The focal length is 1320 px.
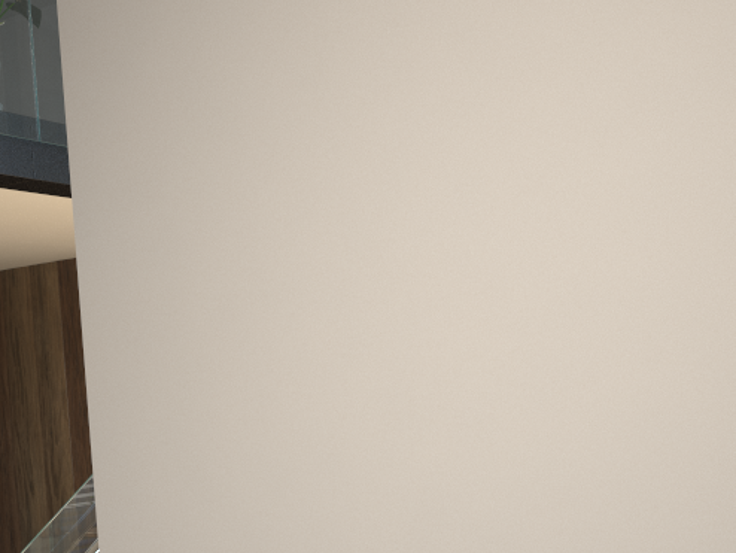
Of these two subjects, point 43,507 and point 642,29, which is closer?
point 642,29

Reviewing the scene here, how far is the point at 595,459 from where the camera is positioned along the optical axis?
521 millimetres

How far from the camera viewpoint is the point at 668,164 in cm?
51

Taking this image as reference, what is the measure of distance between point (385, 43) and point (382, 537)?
0.21 m

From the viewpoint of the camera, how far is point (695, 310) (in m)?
0.51

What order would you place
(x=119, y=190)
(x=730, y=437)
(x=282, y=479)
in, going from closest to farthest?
1. (x=730, y=437)
2. (x=282, y=479)
3. (x=119, y=190)

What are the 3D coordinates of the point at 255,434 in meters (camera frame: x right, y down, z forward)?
(-0.05, 0.07, 0.60)

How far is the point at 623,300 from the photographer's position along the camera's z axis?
1.70ft

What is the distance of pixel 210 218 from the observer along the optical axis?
0.61 metres

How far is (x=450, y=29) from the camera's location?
56 cm

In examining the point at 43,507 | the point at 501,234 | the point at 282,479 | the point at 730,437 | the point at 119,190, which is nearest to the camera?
the point at 730,437

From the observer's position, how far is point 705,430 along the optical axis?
19.7 inches

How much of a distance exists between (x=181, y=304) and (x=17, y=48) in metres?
6.65

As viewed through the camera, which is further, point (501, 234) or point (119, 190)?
point (119, 190)

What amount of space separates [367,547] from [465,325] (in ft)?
0.35

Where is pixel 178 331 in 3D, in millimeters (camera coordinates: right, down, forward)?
(-90, 26, 619)

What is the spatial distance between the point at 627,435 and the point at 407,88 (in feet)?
0.57

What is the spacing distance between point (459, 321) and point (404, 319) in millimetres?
25

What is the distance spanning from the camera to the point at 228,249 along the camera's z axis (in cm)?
61

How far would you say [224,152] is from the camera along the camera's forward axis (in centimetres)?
61

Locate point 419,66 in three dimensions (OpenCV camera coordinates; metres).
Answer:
(0.02, -0.09, 0.57)

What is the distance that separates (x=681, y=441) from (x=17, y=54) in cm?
681
